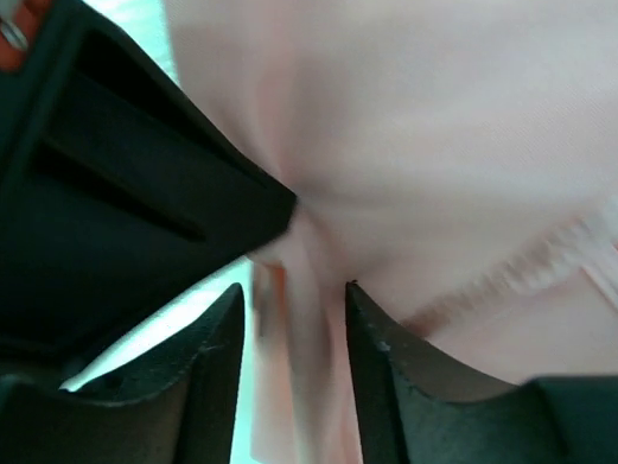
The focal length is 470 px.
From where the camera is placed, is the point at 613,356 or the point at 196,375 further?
the point at 613,356

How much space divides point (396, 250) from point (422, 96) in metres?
0.043

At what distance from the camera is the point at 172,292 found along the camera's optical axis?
104 mm

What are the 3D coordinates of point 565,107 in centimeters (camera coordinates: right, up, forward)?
(5.8, 2.8, 10.6)

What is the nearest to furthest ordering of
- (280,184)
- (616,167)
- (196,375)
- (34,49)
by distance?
(34,49) → (196,375) → (616,167) → (280,184)

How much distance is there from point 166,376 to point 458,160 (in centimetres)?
8.5

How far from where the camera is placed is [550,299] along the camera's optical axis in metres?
0.125

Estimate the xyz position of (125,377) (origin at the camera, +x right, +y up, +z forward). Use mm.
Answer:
(-31, -25, 77)

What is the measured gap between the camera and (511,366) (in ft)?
0.449

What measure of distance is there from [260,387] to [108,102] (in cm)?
11.7

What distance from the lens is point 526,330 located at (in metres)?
0.131

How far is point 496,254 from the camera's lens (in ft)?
0.414

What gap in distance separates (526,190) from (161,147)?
87 millimetres

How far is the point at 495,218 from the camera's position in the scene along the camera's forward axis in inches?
4.75

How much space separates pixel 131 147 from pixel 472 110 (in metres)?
0.080

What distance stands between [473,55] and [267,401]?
0.133m

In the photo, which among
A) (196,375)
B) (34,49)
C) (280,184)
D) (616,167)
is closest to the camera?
(34,49)

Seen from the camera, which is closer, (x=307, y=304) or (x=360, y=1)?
(x=360, y=1)

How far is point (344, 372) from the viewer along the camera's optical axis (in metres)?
0.153

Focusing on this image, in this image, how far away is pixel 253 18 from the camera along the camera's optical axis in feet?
0.419

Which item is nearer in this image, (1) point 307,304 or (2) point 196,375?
(2) point 196,375

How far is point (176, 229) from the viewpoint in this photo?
0.346 ft

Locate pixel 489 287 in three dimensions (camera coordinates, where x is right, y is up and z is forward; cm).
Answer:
(5.0, -1.6, 13.0)
